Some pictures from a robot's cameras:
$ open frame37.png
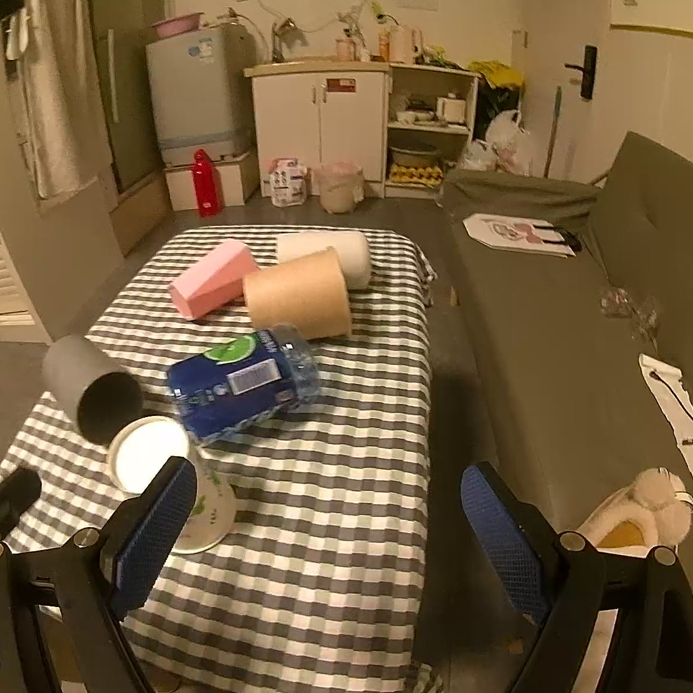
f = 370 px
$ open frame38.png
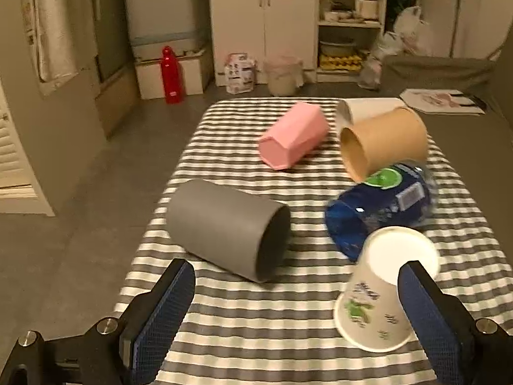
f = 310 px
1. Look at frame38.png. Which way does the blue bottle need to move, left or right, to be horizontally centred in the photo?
left
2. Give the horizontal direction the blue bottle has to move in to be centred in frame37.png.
right
